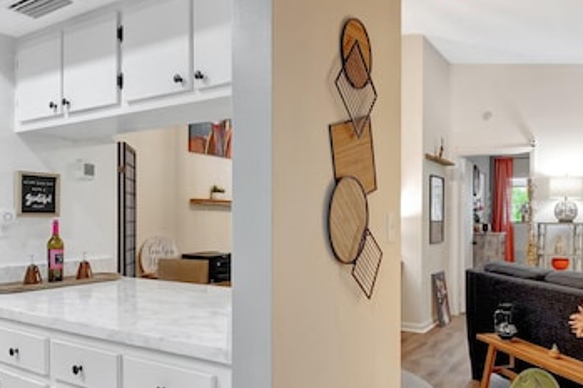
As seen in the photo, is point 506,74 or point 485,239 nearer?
point 506,74

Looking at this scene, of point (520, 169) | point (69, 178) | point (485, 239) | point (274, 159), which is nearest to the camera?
point (274, 159)

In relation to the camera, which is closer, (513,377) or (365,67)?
(365,67)

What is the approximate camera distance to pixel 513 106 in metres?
6.70

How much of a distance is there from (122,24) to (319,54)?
1068 millimetres

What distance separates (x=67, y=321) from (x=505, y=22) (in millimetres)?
4821

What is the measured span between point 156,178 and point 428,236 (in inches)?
126

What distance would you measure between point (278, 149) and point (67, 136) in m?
1.90

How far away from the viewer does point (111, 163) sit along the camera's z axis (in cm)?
307

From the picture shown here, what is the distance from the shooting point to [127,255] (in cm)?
419

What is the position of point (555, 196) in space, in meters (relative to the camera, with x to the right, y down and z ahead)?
(3.25, 0.04, 6.43)

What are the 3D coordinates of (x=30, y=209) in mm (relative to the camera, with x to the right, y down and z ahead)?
(-1389, 86, 2682)

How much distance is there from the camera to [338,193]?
1.61 m

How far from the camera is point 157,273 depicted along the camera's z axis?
3980mm

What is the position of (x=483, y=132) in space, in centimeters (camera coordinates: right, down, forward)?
(251, -79, 684)

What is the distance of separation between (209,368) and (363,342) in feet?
2.00

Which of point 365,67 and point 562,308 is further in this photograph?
point 562,308

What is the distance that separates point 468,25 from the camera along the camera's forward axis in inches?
208

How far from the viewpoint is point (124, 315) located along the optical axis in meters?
1.84

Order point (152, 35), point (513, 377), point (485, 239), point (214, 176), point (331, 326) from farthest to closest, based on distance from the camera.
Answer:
point (485, 239) > point (214, 176) > point (513, 377) > point (152, 35) > point (331, 326)

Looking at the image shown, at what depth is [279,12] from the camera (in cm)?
133

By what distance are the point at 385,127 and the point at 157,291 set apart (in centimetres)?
130

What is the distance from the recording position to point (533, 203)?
6.51 m
